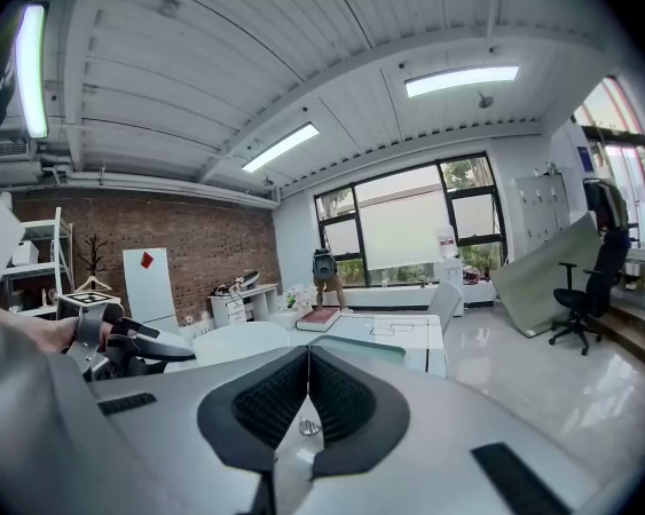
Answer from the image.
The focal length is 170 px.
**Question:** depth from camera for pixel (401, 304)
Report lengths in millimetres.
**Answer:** 2868 millimetres

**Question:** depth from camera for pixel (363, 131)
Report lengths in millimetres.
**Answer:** 2276 millimetres

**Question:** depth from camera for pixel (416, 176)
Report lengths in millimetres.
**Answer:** 2876 millimetres

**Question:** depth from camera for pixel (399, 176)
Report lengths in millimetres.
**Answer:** 3036 millimetres

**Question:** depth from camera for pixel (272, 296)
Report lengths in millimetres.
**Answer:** 3282 millimetres

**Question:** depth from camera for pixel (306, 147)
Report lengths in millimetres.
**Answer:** 2530 millimetres

